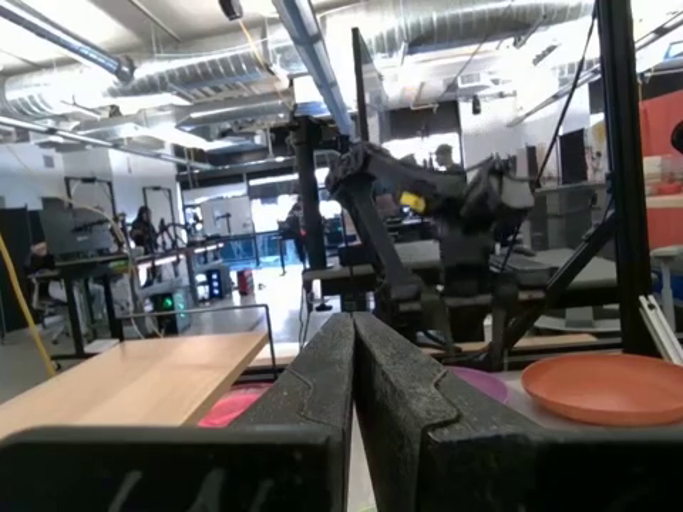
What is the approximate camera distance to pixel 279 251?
480.0 cm

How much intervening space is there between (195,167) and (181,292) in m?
1.493

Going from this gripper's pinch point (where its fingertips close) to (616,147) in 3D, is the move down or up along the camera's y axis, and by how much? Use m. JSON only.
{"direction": "up", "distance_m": 0.182}

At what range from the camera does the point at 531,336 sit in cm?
94.6

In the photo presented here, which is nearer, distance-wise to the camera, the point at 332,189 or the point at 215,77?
the point at 332,189

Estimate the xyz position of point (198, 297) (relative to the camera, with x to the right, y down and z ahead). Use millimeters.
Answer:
(-1436, 420, 4530)

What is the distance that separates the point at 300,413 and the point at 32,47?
4968 mm

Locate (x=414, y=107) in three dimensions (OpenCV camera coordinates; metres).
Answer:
(0.802, -1.645, 5.176)

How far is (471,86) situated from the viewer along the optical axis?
16.727ft

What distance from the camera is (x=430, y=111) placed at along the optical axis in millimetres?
5176

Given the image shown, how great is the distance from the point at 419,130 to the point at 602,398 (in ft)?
15.987

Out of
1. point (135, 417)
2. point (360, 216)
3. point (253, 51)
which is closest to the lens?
point (135, 417)

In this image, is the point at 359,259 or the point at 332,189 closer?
the point at 332,189

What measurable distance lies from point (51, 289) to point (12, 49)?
2166 millimetres

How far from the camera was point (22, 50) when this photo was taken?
384.5 cm

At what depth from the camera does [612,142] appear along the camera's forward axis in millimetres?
714

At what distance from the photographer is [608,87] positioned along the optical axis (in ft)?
2.333

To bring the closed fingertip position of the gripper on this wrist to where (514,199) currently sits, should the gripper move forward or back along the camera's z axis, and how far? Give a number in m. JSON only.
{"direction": "forward", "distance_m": 0.452}

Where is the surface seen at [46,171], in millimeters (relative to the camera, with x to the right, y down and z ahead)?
(-3379, -971, 5035)

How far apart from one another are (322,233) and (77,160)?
5059 millimetres

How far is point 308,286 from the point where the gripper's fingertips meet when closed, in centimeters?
108.4

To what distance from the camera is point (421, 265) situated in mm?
1044

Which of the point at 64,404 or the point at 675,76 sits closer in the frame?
the point at 64,404

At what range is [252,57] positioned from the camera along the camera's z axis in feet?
13.577

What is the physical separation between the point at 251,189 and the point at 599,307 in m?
4.315

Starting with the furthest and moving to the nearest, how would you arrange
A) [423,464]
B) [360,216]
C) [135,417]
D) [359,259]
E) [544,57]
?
[544,57] > [359,259] > [360,216] > [135,417] > [423,464]

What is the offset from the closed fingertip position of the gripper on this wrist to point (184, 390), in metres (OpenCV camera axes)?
(-0.139, 0.096, 0.278)
